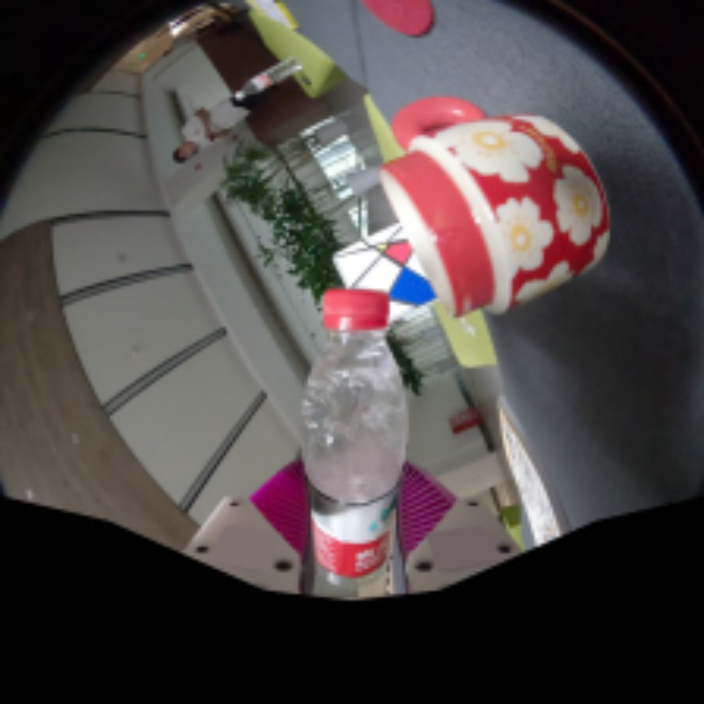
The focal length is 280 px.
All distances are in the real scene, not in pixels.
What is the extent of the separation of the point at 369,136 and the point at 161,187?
3.566 meters

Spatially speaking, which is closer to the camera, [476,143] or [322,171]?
[476,143]

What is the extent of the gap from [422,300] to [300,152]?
12.697 feet

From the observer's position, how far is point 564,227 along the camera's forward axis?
0.233ft

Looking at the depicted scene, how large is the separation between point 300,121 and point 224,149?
121.2 centimetres

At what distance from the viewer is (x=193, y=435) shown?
2.628 m

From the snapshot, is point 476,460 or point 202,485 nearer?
point 202,485

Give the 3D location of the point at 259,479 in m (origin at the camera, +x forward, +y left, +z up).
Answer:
(3.277, 1.259, -1.733)

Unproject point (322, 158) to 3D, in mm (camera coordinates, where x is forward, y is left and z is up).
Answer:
(4337, 587, 3717)

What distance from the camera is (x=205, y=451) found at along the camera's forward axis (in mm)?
2702

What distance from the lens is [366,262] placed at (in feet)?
2.099

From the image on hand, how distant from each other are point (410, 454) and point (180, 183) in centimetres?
634.4

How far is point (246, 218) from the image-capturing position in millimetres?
5664

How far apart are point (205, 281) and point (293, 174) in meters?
2.099

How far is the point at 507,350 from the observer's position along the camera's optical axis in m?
0.345

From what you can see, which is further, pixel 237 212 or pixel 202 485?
pixel 237 212

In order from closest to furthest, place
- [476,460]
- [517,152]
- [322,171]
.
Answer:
1. [517,152]
2. [476,460]
3. [322,171]

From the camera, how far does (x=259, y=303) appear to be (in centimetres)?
531.8

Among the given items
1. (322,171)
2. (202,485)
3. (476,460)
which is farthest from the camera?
(322,171)

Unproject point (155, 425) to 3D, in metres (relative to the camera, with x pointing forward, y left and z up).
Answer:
(2.192, 2.016, -0.767)

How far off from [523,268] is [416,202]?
0.046m

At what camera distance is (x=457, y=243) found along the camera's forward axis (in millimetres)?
85

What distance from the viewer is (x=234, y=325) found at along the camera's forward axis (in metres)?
4.094
